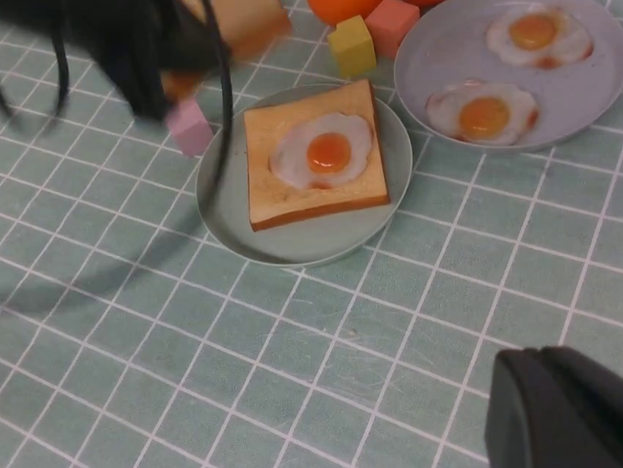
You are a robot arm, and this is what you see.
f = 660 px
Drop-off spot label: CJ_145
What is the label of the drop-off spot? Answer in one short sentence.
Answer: The drop-off spot is labelled CJ_145.
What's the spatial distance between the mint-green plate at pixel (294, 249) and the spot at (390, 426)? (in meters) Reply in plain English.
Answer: Measured point to point, the mint-green plate at pixel (294, 249) and the spot at (390, 426) are 0.166m apart.
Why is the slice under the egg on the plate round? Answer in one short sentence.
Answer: The slice isn't round; it is roughly square.
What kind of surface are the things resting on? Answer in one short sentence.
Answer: They are resting on a pale green surface with a grid of white lines.
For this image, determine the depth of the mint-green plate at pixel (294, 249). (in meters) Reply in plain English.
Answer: In camera coordinates, the mint-green plate at pixel (294, 249) has a depth of 0.559m.
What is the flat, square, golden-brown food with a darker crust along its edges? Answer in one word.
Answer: Bread
